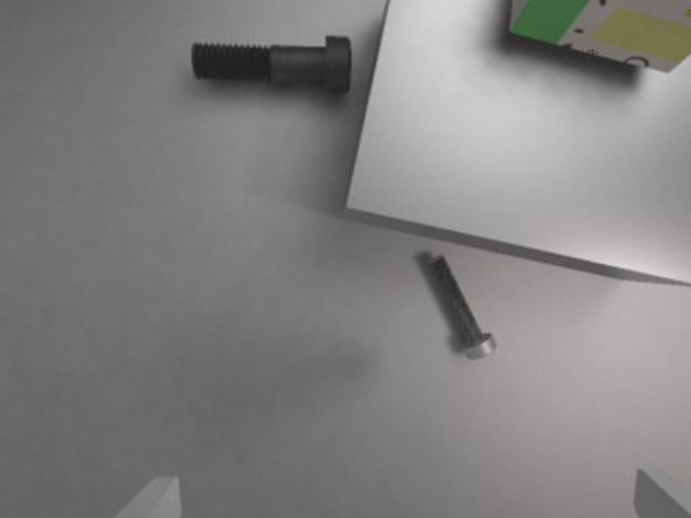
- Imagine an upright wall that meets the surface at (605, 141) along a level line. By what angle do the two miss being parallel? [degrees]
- ~90°.
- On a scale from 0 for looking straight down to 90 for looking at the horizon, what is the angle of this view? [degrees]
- ~3°.
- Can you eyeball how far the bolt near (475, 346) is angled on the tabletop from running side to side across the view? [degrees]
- ~64°.
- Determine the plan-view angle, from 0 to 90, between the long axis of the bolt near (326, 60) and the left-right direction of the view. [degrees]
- ~0°.
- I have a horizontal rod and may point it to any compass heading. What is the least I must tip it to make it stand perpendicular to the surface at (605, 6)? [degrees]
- ~17°.
